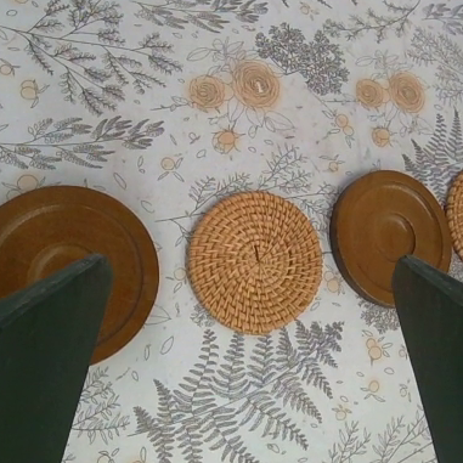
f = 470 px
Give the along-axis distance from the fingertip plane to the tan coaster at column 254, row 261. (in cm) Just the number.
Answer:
9.9
